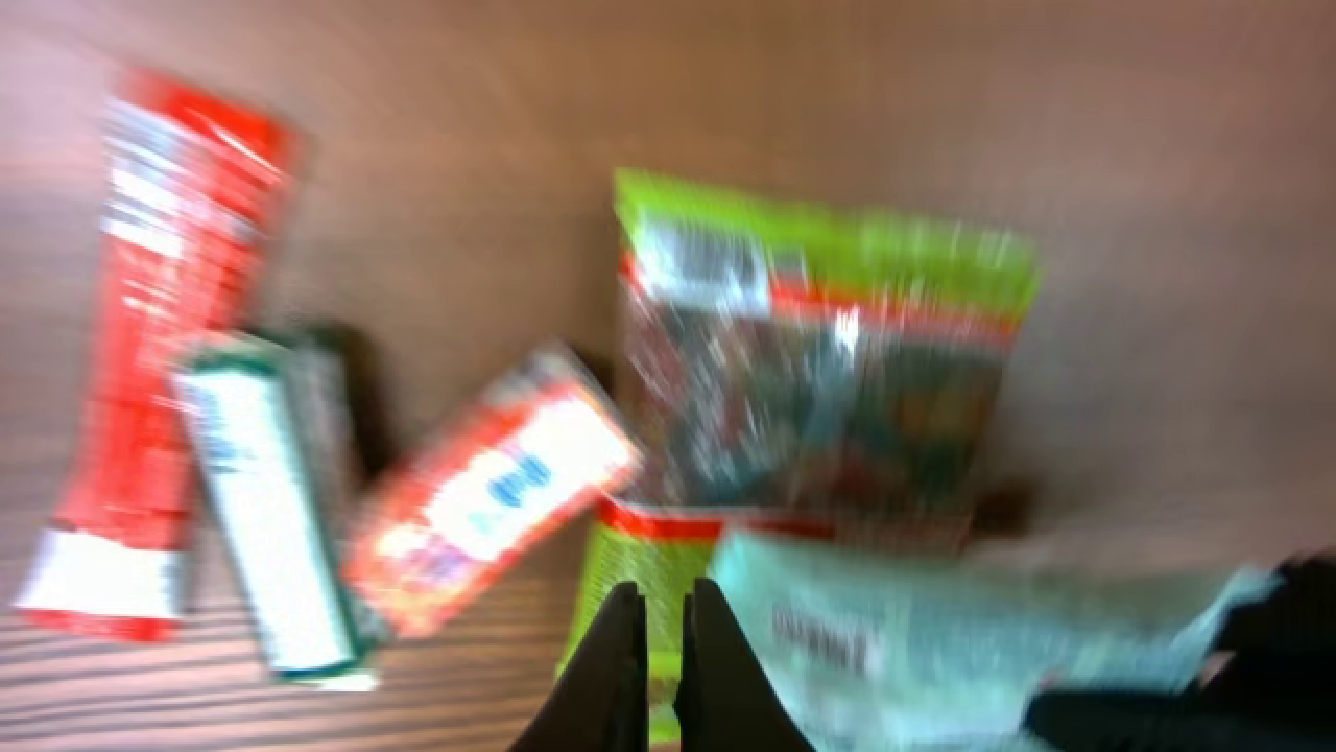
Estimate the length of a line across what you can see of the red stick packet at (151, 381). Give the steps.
Physical span ≈ 15.6 cm
Opposite edges: (103, 633), (207, 94)
Span in the image = √((207 - 103)² + (633 - 94)²) = 549 px
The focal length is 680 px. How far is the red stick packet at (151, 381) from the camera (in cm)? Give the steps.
Distance from the camera = focal length × physical span / span in the image = 680 × 15.6 / 549 = 19.3 cm
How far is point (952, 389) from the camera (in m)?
0.22
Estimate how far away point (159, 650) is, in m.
0.21
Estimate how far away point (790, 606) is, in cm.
19.0
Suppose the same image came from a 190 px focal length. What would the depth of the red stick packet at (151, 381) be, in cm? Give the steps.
Distance from the camera = focal length × physical span / span in the image = 190 × 15.6 / 549 = 5.4 cm
